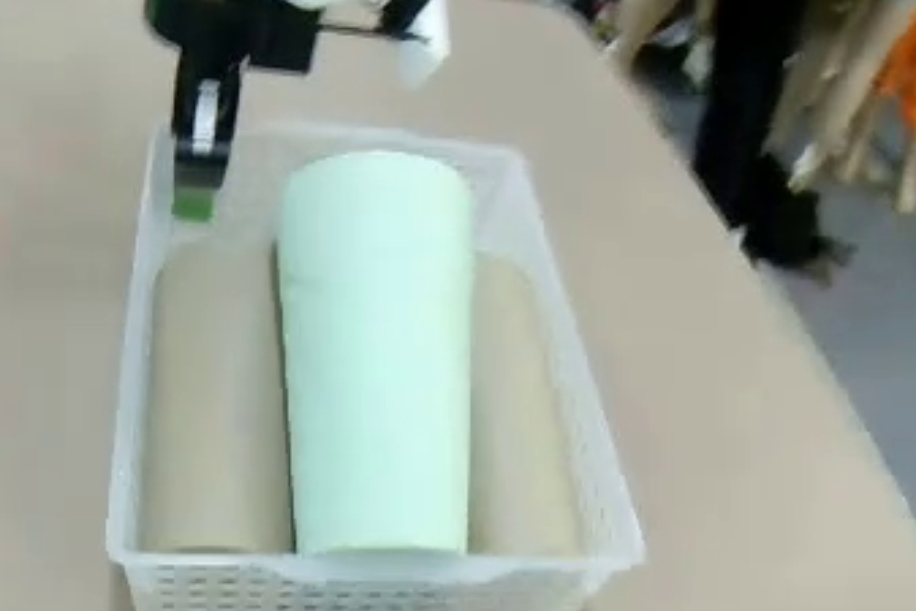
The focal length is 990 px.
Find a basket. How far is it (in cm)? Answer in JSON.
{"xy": [395, 590], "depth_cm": 38.4}
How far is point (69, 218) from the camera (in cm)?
59.9
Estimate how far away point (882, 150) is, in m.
2.857
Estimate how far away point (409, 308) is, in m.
0.371
